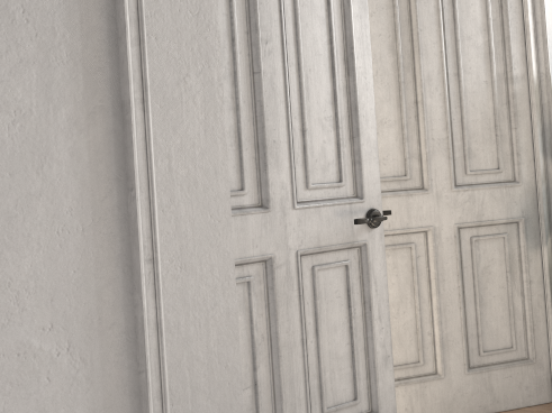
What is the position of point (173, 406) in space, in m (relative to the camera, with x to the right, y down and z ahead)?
(-0.33, 0.65, 3.37)

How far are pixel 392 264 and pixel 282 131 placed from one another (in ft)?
3.64

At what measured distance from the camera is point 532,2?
187 inches

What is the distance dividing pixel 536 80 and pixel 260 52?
1.72m

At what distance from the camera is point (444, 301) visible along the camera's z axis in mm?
4602

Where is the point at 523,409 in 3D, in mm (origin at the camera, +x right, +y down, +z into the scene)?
(1171, 962, 4711)

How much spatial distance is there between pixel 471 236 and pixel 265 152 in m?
1.43

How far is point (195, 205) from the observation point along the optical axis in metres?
3.44

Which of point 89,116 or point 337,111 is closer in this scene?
point 89,116

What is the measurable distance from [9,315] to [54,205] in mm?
346

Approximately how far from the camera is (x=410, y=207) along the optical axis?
14.9ft

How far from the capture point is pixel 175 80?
340 centimetres

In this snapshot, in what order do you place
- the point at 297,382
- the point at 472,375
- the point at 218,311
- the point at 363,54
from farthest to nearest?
the point at 472,375
the point at 363,54
the point at 297,382
the point at 218,311

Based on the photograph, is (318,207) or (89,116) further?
(318,207)

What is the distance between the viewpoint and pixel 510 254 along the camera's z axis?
186 inches

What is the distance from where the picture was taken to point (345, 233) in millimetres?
3923

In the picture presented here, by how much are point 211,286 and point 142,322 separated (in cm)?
32

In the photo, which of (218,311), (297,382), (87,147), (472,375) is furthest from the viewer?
(472,375)

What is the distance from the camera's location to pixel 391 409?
4068 mm

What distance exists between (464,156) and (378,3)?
827mm

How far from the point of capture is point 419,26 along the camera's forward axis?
456 cm

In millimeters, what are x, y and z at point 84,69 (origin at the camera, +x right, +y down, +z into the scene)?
(-595, -433, 3180)
